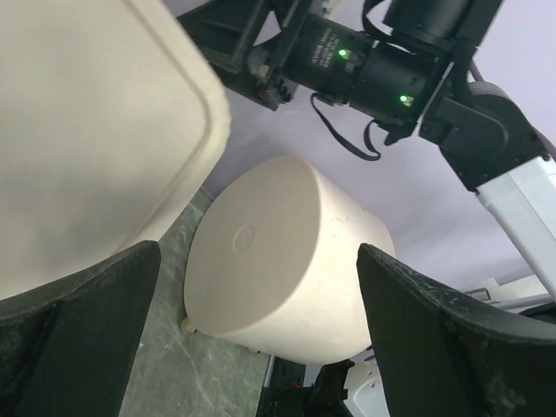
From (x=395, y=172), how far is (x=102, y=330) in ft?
1.803

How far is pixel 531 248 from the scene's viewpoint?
28.9 centimetres

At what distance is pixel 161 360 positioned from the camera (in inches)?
17.35

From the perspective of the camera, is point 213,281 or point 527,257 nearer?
point 527,257

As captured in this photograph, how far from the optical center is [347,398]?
44.3 cm

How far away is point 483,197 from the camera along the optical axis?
0.284 metres

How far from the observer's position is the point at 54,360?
0.071 meters

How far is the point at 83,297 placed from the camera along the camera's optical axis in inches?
3.28

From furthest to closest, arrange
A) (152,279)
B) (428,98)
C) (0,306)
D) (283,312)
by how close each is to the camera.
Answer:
(283,312), (428,98), (152,279), (0,306)

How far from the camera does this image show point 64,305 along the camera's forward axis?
0.250ft

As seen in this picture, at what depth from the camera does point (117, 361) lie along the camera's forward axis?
0.342 feet

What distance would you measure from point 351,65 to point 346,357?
1.089 ft

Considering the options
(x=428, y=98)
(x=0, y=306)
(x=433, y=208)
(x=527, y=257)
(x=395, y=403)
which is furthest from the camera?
(x=433, y=208)

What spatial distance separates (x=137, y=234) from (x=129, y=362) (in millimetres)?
83

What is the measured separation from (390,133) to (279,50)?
0.113 meters

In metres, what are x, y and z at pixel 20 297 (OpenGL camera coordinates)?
(-0.059, -0.021, -0.081)

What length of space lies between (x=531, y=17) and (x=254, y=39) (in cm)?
32.8

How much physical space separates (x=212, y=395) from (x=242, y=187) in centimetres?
28.2

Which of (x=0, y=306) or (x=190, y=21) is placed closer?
(x=0, y=306)

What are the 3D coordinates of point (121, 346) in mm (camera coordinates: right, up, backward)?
(-47, -41, -106)

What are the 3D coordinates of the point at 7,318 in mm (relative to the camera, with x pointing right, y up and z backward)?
(-49, -20, -63)

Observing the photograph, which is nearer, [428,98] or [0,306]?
[0,306]

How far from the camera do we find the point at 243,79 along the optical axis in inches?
13.47
